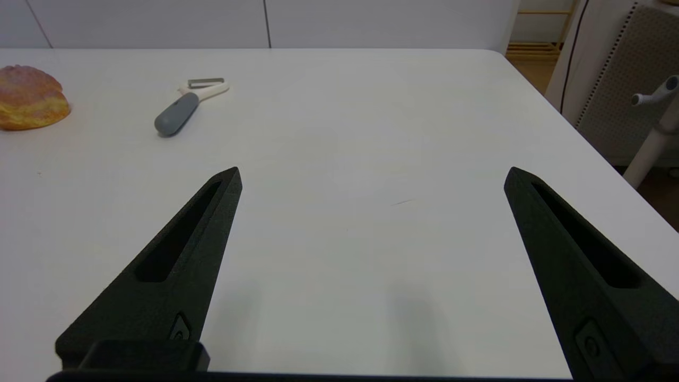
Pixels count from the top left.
What's the as-the-crow-flies distance from the spot at (442, 288) to the spot at (189, 306) (centimeters)? Digits only.
16.9
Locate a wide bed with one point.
No wide bed in this image.
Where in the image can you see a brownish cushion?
Not in frame.
Where in the image do you see the round orange-and-pink cream-puff pastry, and how far from the camera (in centimeters)?
(30, 96), 37.4 centimetres
